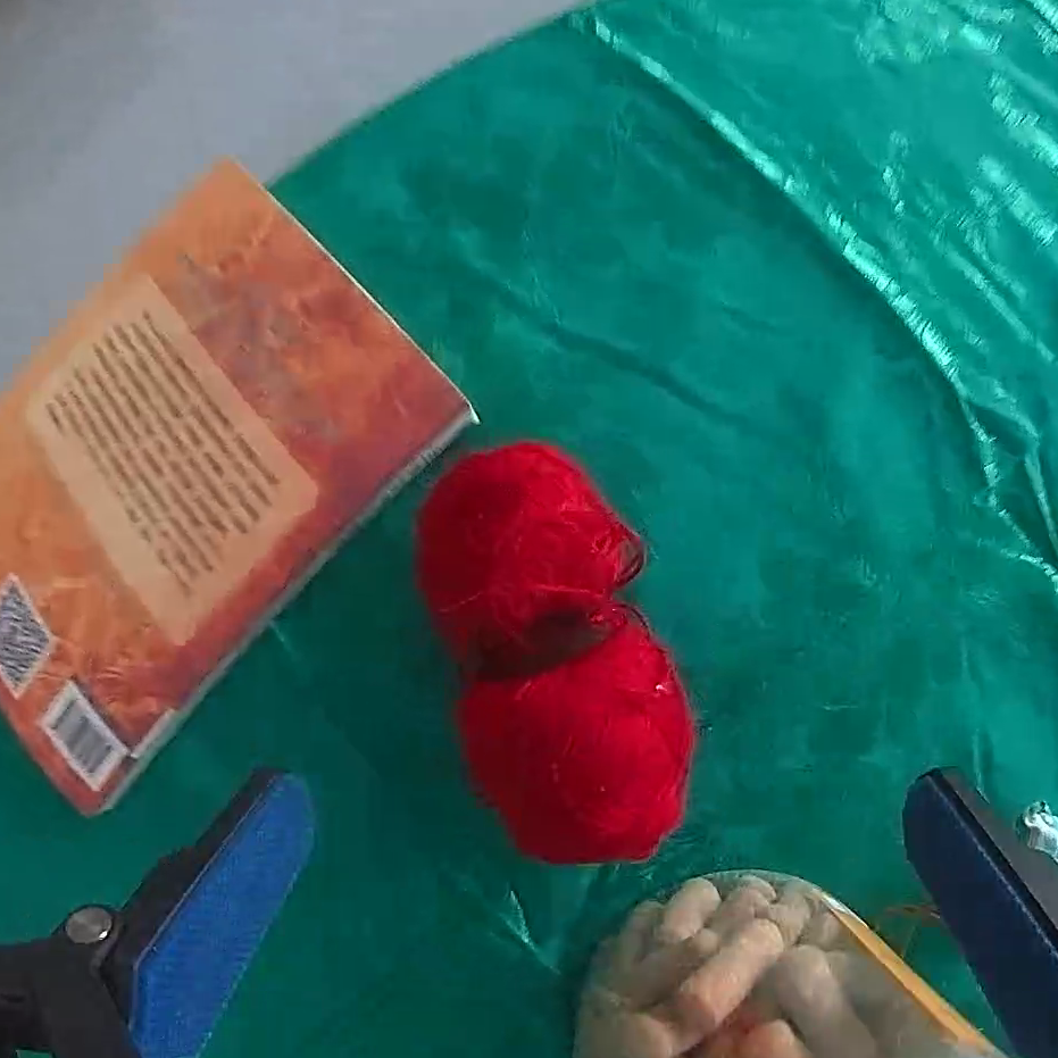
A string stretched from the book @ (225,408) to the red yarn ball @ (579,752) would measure 16 centimeters.
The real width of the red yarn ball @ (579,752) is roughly 6 centimeters.
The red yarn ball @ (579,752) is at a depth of 17 centimeters.
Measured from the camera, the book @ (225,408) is 21 centimeters away.
